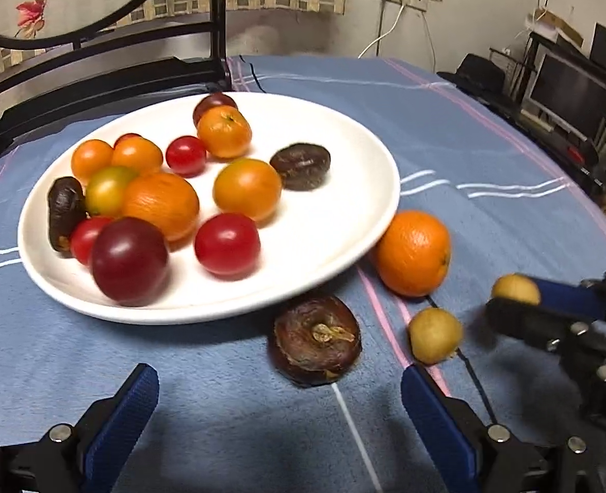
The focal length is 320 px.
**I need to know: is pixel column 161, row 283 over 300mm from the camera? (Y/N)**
N.

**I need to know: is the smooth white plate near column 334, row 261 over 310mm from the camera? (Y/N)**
N.

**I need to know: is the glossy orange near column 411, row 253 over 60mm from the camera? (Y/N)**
Y.

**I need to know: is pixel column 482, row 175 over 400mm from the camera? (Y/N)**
N.

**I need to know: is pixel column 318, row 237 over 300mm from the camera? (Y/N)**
N.

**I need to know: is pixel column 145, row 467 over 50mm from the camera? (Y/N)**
Y.

